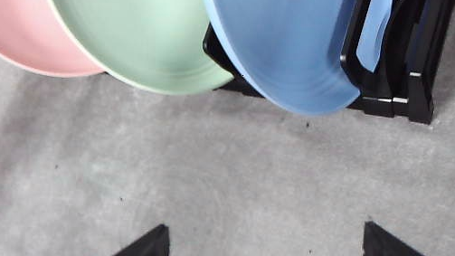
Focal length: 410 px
### Hey, is the hand aimed at the blue plate at (279, 10) to within about 3 cm?
No

### how far is the green plate at (127, 4) off the gripper centerline, left or right? Roughly is fine.
Left by 12 cm

### By how much should the gripper move forward to bring its tips level with the pink plate at (8, 4)? Roughly is fine.
33 cm

### Relative to my fingertips, how far to the side is the pink plate at (8, 4)? Roughly is fine.
Left by 26 cm

### Compute the distance along the gripper's forward axis from the finger tips to the blue plate at (279, 10). Roughly is fine.
19 cm

### The green plate at (127, 4): how far above or below the gripper axis, as the wrist camera sees it? Roughly is fine.
Up by 5 cm

